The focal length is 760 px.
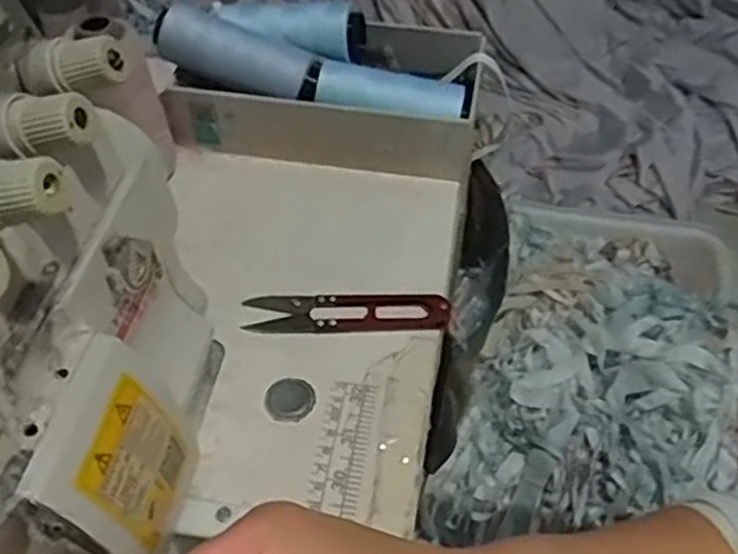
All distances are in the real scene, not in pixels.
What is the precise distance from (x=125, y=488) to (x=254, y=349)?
0.14 metres

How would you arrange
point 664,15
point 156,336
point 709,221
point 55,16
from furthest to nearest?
1. point 664,15
2. point 709,221
3. point 55,16
4. point 156,336

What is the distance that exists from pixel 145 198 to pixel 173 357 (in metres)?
0.08

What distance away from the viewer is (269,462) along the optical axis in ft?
1.27

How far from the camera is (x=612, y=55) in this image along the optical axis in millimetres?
2111

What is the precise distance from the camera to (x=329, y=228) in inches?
20.11

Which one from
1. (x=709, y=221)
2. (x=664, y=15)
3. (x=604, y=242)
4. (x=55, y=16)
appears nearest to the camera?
(x=55, y=16)

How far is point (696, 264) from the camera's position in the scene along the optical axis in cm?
119.1

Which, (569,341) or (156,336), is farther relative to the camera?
(569,341)

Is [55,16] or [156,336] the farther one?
[55,16]

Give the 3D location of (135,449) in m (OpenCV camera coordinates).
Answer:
(-0.093, 0.069, 0.306)

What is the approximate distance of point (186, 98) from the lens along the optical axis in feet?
1.69

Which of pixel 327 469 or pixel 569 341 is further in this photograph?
pixel 569 341

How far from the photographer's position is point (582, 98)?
200.1 cm

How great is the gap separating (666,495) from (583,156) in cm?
123.1

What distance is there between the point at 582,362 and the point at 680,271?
0.43 metres

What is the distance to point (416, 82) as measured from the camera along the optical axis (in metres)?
0.52

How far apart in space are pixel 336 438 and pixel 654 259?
90.1 cm

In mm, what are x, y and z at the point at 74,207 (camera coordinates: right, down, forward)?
(-115, -27, 301)

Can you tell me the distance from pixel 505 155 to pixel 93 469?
1.63 m

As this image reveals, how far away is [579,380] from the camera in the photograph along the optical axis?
0.84m

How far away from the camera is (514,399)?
2.727ft

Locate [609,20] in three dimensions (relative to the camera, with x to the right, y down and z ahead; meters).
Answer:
(0.703, -0.748, 2.199)
